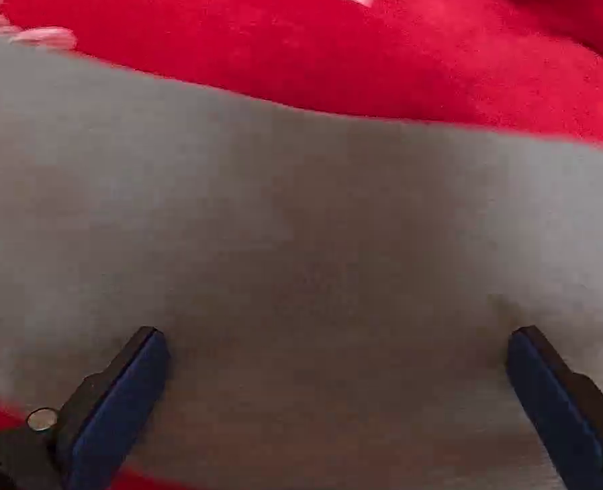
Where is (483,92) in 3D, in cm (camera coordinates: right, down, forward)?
(8.5, -7.1, 17.1)

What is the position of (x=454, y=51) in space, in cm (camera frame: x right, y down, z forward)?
(7.5, -9.5, 17.8)

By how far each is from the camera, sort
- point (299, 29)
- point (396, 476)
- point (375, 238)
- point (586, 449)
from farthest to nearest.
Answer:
point (299, 29)
point (375, 238)
point (396, 476)
point (586, 449)

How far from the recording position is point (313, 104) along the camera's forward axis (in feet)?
0.477

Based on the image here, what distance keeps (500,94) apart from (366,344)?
13.8cm

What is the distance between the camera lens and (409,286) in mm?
113

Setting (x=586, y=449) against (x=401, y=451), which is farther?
(x=401, y=451)

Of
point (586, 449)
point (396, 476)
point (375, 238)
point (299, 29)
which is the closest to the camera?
point (586, 449)

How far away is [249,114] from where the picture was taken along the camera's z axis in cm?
13.2

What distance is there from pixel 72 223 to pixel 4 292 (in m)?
0.034

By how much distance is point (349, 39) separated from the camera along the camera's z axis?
0.160 metres

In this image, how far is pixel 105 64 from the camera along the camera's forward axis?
135 mm

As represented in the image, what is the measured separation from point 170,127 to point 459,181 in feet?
0.312

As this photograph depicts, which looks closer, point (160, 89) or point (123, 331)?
point (123, 331)

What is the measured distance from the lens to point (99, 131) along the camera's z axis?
125 millimetres

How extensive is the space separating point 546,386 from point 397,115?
110mm

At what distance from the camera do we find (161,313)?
0.360 ft

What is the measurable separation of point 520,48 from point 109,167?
0.706 feet

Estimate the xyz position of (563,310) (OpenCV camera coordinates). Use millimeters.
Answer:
(79, 22, 108)

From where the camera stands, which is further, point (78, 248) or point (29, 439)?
point (78, 248)

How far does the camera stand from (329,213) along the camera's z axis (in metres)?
0.120

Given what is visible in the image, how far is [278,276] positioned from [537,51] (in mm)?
197

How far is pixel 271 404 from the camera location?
0.337ft
